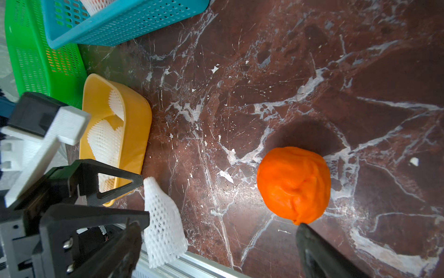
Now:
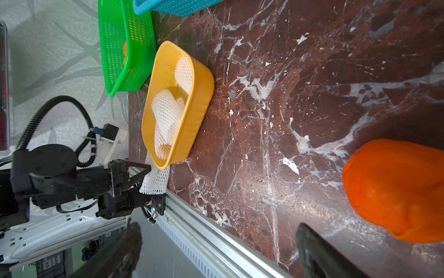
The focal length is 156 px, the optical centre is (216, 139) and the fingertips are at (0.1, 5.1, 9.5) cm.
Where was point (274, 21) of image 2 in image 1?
[192, 53]
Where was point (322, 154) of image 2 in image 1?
[246, 163]
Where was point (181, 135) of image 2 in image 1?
[123, 166]
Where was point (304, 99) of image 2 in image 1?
[225, 119]
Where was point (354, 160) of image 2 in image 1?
[260, 168]
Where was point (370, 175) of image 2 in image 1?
[268, 181]
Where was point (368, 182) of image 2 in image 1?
[268, 187]
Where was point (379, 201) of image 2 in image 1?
[277, 200]
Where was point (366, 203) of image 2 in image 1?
[271, 203]
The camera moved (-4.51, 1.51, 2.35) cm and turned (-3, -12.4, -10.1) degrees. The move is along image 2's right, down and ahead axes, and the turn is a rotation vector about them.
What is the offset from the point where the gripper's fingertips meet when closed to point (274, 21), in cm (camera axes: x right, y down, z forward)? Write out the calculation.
Same point in image 1: (192, 53)
Lens distortion: small
With the camera's turn undone = (192, 53) rotated by (3, 12.4, 10.1) degrees = (242, 42)
Disparity in x = 242 − 274 = -32 px
Pixels from centre = 242 − 216 = 26 px
Depth = (focal length × move right − pixels from centre × move ahead) / disparity = (156 × (-4.51) − 26 × 2.35) / (-32) = (-703.56 − 61.1) / (-32) = -764.66 / (-32) = 23.9 cm
Right of the camera ≈ 8.9 cm
Down from the camera ≈ -16.9 cm
Offset = (right, down, depth) − fingertips = (8.9, -16.9, 23.9) − (0.1, 5.1, 9.5) = (8.8, -22.0, 14.4) cm
Is that point where the fingertips would close? no
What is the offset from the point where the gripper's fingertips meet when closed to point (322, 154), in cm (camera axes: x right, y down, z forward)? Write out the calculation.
Same point in image 1: (246, 163)
Lens distortion: small
With the camera's turn undone = (246, 163) rotated by (3, 12.4, 10.1) degrees = (278, 164)
Disparity in x = 278 − 322 = -44 px
Pixels from centre = 278 − 216 = 62 px
Depth = (focal length × move right − pixels from centre × move ahead) / disparity = (156 × (-4.51) − 62 × 2.35) / (-44) = (-703.56 − 145.7) / (-44) = -849.26 / (-44) = 19.3 cm
Right of the camera ≈ 13.1 cm
Down from the camera ≈ 1.7 cm
Offset = (right, down, depth) − fingertips = (13.1, 1.7, 19.3) − (0.1, 5.1, 9.5) = (13.0, -3.4, 9.8) cm
Is that point where the fingertips would close? no
